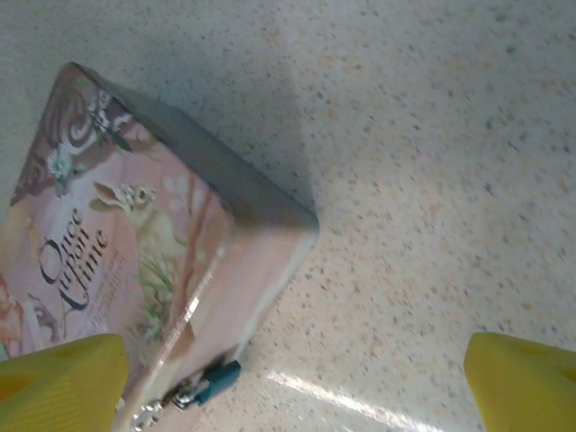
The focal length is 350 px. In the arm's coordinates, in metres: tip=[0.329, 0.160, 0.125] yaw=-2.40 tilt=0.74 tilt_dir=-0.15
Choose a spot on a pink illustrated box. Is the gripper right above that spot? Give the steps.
Pink illustrated box: pixel (145, 234)
Where the gripper would land: (398, 299)
Offset right in the picture ≈ -0.099 m
Offset up in the picture ≈ 0.035 m
Picture right, in the arm's axes = (cos(yaw), sin(yaw)) = (cos(-2.40), sin(-2.40)) = (-0.737, -0.675)
Picture up, in the arm's axes = (-sin(yaw), cos(yaw)) = (0.675, -0.737)
Move = offset right × picture right + offset up × picture up = -0.099 × (-0.737, -0.675) + 0.035 × (0.675, -0.737) = (0.097, 0.041) m
Target = tip + move = (0.329, 0.160) + (0.097, 0.041) = (0.426, 0.201) m
Length of the move = √(0.097² + 0.041²) = 0.105 m
Lined up (within 0.02 m)? 0.105 ≥ 0.02, so no
